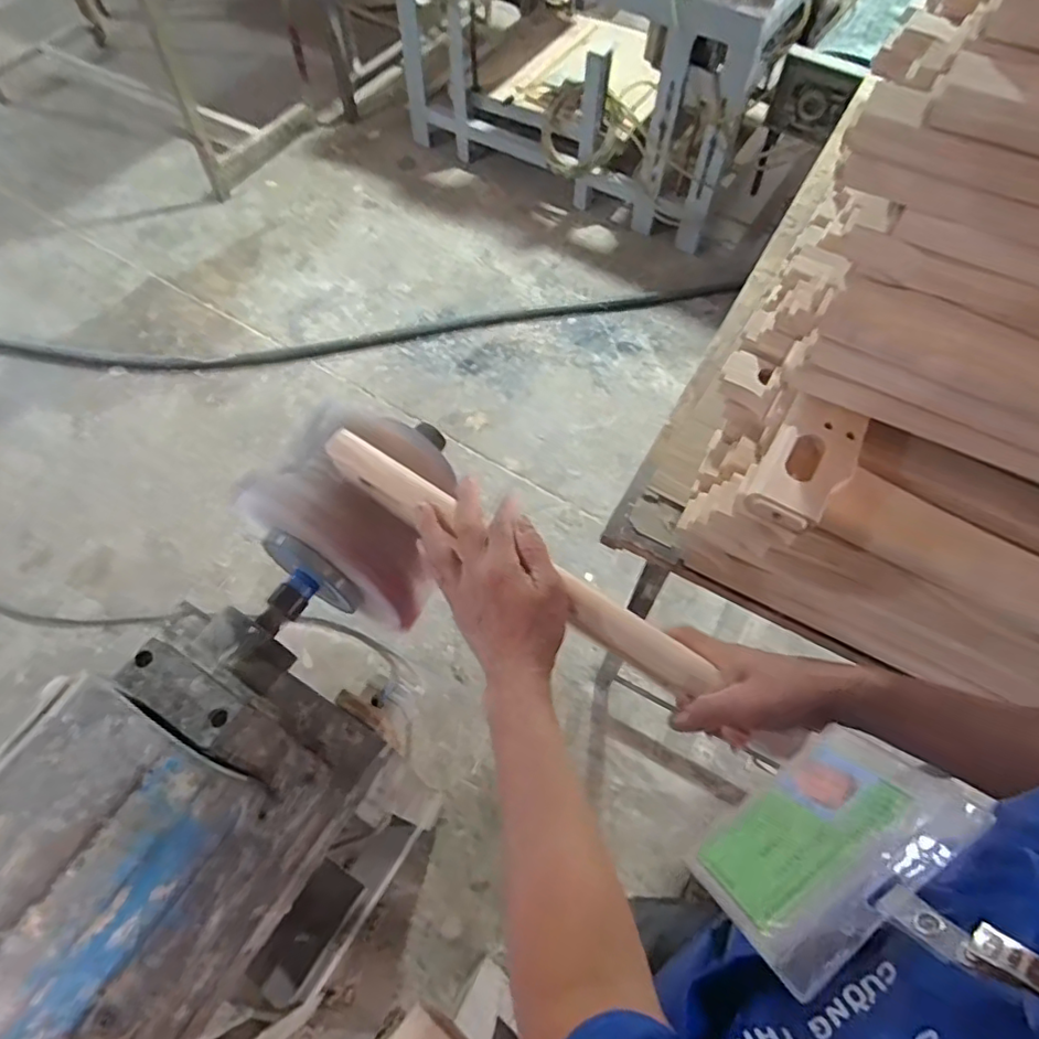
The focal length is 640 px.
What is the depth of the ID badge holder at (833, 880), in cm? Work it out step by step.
Opposite edges: (788, 991), (988, 796)
Actual size ≈ 11.8 cm
Size in the image = √((988 − 788)² + (991 − 796)²) = 279 px
Depth = focal length × actual size ÷ size in the image = 640 × 11.8 ÷ 279 = 27.1 cm
